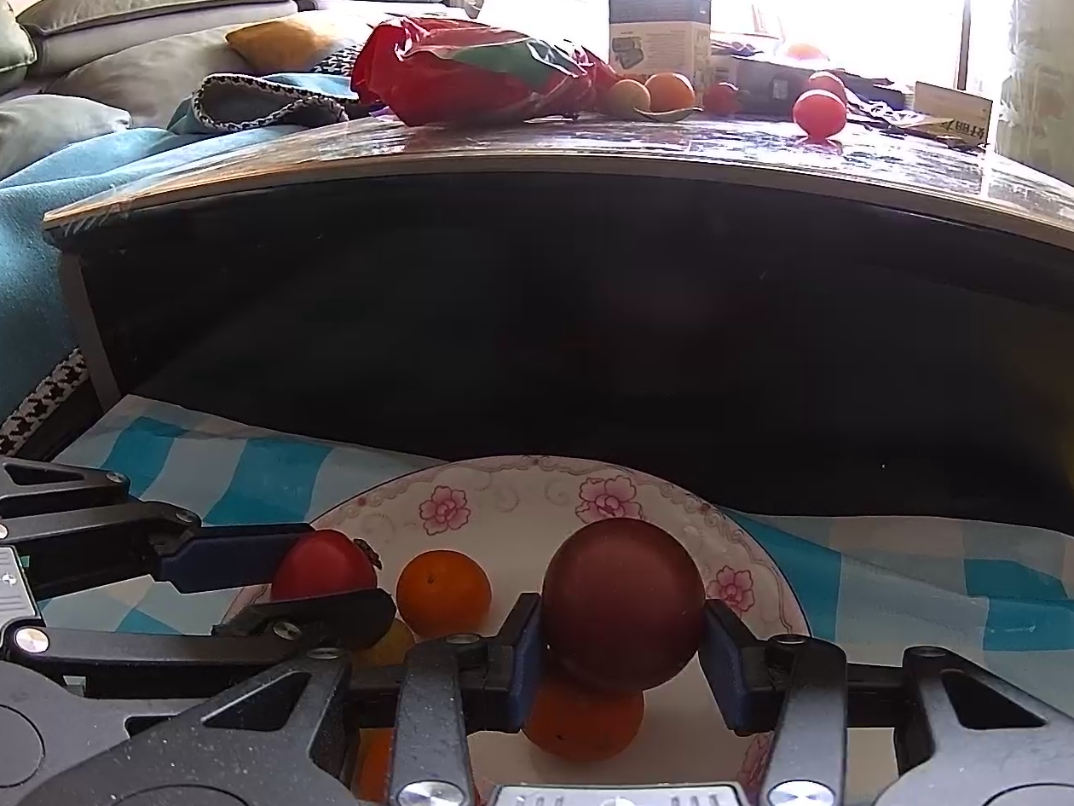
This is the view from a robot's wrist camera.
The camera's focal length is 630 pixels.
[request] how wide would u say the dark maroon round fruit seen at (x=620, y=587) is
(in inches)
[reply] 1.3 inches
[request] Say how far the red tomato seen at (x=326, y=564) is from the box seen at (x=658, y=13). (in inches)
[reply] 18.9 inches
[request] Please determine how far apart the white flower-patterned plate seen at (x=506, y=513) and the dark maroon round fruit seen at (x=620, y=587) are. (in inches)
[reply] 4.5 inches
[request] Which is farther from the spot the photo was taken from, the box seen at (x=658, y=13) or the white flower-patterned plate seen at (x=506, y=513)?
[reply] The box
